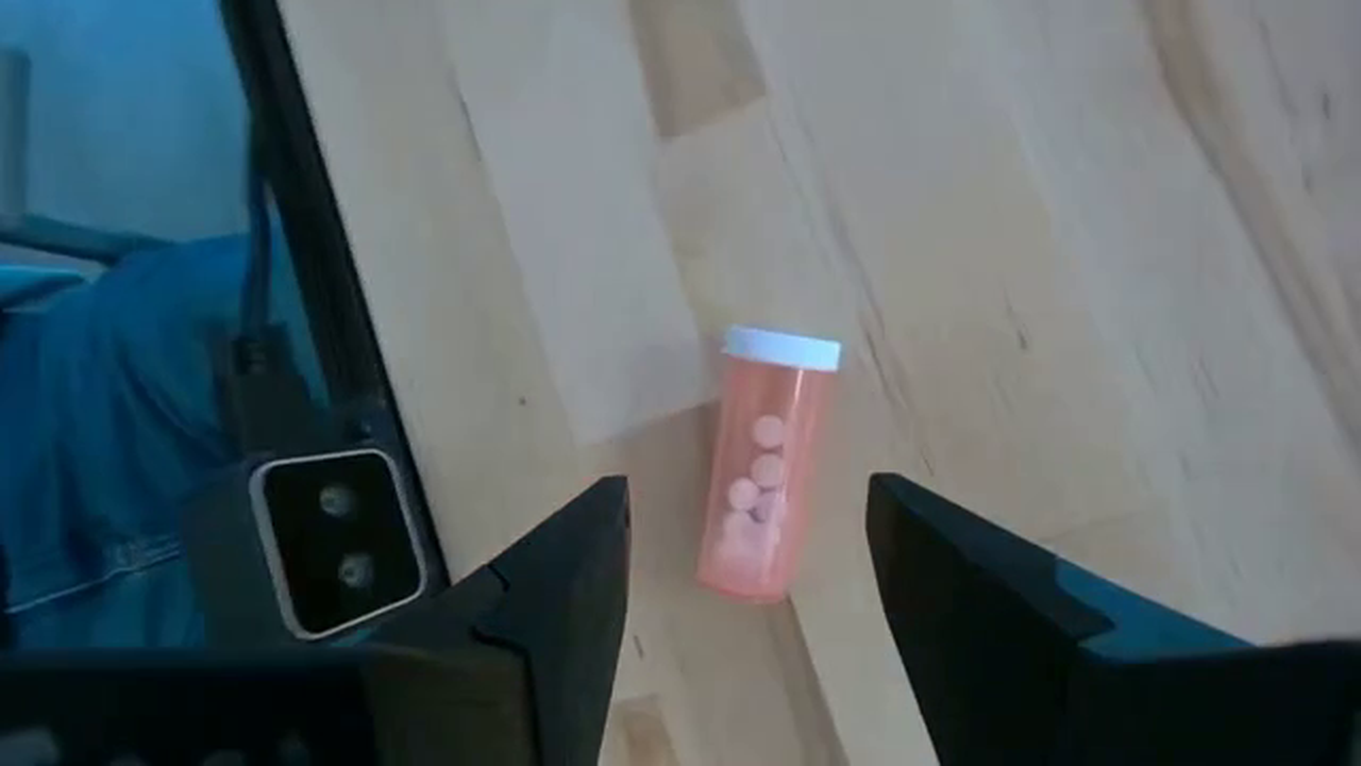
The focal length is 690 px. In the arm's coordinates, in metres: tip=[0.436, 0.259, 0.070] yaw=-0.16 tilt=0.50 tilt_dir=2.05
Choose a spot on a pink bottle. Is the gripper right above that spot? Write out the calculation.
Pink bottle: at (760, 473)
Going straight down, the gripper lands at: (821, 468)
Offset right in the image ≈ -0.015 m
Offset up in the image ≈ -0.002 m
Image right, in the arm's axes = (cos(yaw), sin(yaw)) = (cos(-0.16), sin(-0.16)) = (0.987, -0.159)
Image up, in the arm's axes = (-sin(yaw), cos(yaw)) = (0.159, 0.987)
Move = offset right · image right + offset up · image up = -0.015 · (0.987, -0.159) + (-0.002) · (0.159, 0.987) = (-0.015, 0.000) m
New position = tip + move = (0.436, 0.259) + (-0.015, 0.000) = (0.421, 0.259) m
Length of the move = √((-0.015)² + 0.000²) = 0.015 m
Lined up (within 0.02 m)? 0.015 < 0.02, so yes
